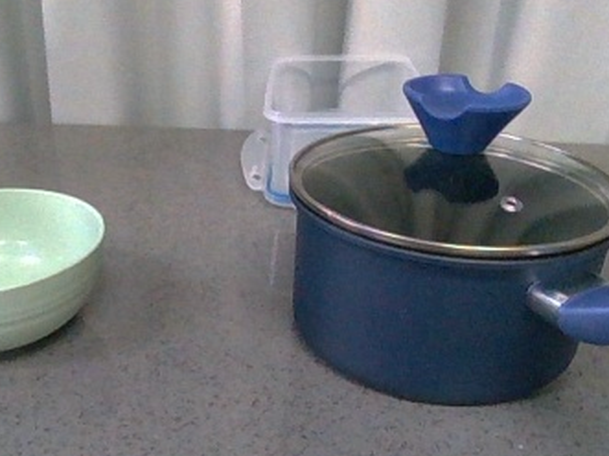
From where this photo was taken, how far away is point x=477, y=309? Round it. Reply in plain English.
Answer: The estimated depth of point x=477, y=309 from the camera is 0.34 m.
Any dark navy pot in view? Return a boolean.
Answer: true
